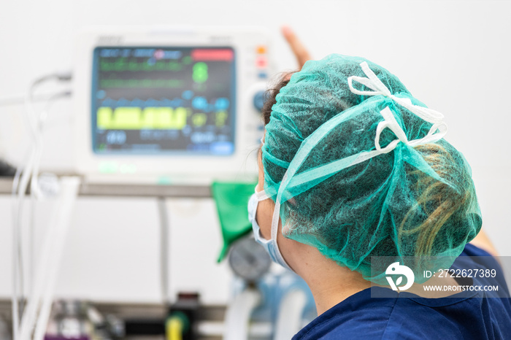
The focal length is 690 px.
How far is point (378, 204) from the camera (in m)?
0.817
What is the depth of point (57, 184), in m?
1.151
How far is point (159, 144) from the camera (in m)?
1.181
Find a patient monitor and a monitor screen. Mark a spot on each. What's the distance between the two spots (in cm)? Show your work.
Patient monitor: at (170, 103), depth ~ 118.1 cm
Monitor screen: at (163, 101), depth ~ 118.2 cm
Offset in the image plane ~ 1.3 cm
Depth offset = 118.2 - 118.1 = 0.1 cm
Distance = sqrt(offset in the image plane**2 + depth offset**2) = sqrt(1.3**2 + 0.1**2) = 1.3 cm
